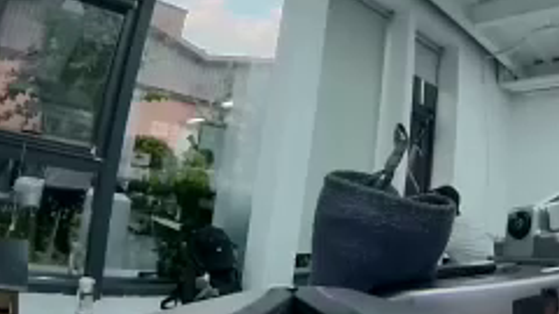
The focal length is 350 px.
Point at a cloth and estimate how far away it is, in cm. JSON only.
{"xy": [378, 229], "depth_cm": 13.2}
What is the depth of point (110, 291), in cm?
152.5
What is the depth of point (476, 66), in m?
3.288
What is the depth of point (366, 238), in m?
0.133
